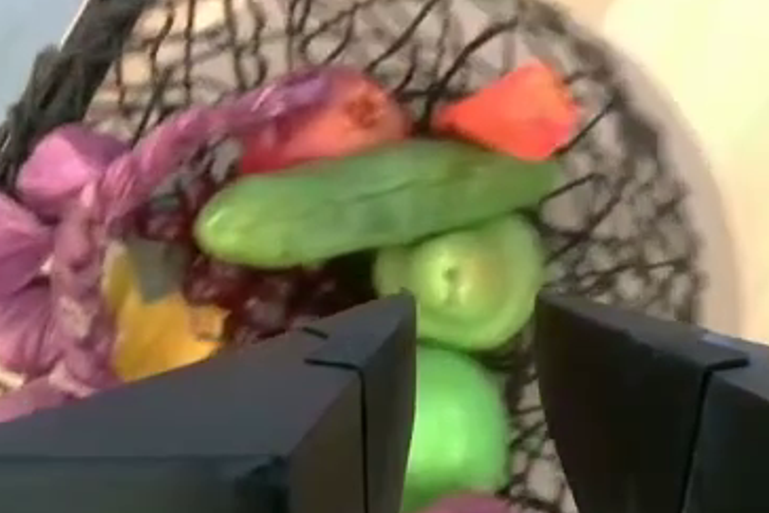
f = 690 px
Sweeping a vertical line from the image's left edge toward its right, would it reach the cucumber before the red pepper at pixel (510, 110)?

yes

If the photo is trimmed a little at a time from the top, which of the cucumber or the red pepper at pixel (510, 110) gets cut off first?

the red pepper

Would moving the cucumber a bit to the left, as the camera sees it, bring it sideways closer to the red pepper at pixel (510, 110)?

no

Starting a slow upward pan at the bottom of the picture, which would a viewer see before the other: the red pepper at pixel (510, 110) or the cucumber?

the cucumber

